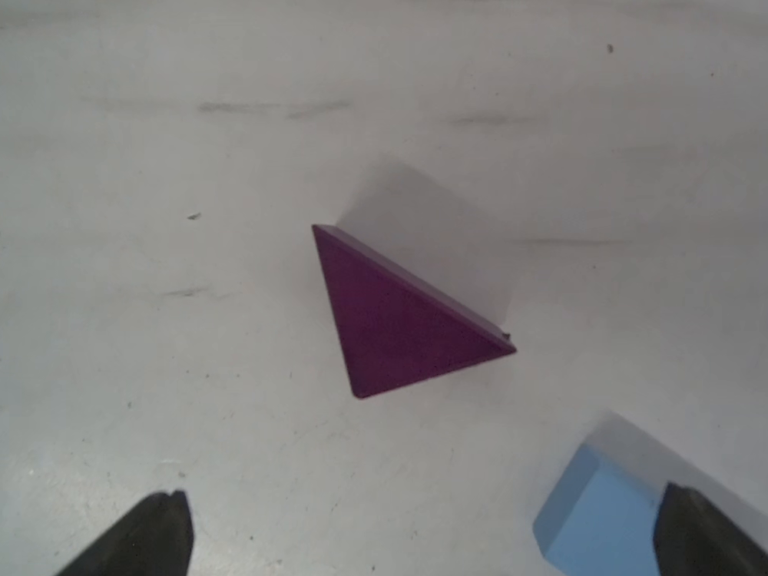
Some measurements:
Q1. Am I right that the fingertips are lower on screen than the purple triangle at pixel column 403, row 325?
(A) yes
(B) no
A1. (A) yes

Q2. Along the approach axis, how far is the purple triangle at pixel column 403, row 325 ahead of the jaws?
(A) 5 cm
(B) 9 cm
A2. (A) 5 cm

